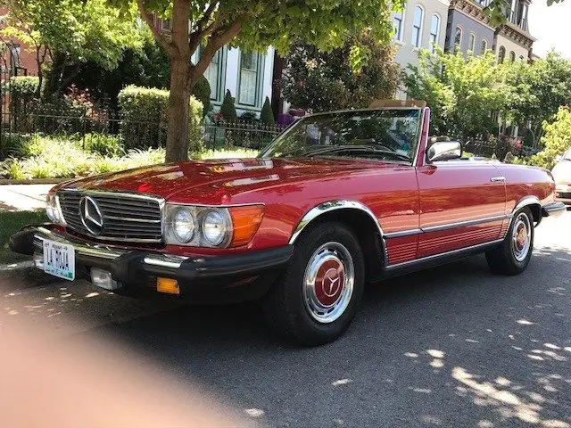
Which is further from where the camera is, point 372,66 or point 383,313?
point 372,66

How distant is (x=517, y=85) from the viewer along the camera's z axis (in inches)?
1052

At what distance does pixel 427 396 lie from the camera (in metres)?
3.15

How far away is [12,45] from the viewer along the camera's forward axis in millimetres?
16734

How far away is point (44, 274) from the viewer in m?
4.77

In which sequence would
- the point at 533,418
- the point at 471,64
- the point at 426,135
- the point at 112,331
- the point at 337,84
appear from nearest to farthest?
the point at 533,418
the point at 112,331
the point at 426,135
the point at 337,84
the point at 471,64

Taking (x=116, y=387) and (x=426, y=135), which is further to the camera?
(x=426, y=135)

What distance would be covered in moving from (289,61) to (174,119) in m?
11.7

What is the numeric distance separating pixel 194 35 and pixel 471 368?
16.8 feet

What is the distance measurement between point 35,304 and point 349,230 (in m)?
2.46

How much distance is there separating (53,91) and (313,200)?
12.7 metres

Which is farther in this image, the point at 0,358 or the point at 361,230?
the point at 361,230

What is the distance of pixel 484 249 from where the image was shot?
5352 millimetres

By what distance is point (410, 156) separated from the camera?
176 inches

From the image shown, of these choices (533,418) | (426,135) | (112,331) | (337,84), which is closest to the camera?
(533,418)

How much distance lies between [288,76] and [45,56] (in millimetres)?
6951

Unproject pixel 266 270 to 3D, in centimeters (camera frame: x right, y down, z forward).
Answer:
(-11, 32, 322)

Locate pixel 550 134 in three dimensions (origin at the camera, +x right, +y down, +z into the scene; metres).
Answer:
(8.67, -2.61, 18.58)

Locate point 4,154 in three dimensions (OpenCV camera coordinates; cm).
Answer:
(-522, -110, 1057)

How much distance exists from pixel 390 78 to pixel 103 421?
1563 cm

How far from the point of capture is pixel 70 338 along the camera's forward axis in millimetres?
3795

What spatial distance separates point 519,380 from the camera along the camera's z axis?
11.3 ft

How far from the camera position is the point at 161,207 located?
3.25 m
